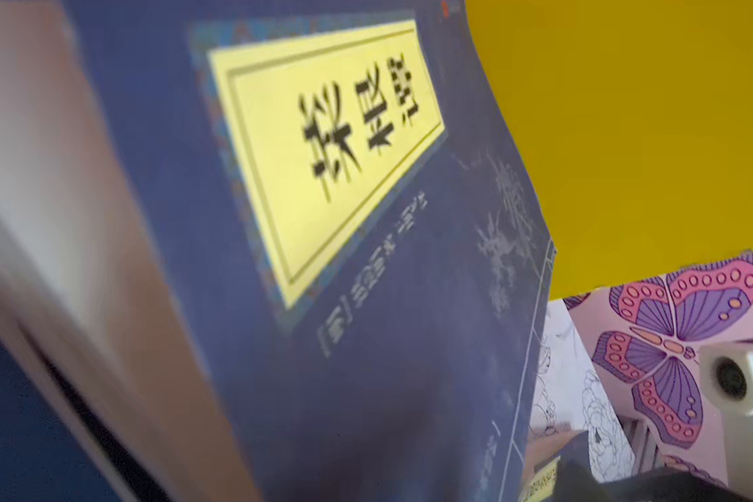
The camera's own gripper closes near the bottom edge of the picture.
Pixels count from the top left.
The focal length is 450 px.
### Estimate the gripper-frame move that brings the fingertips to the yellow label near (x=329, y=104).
Left: 1.7 centimeters, up: 6.8 centimeters and forward: 2.8 centimeters

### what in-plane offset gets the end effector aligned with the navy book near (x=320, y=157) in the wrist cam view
Left: 1.8 centimeters and up: 6.2 centimeters

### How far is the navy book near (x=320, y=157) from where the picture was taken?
8.2 centimeters

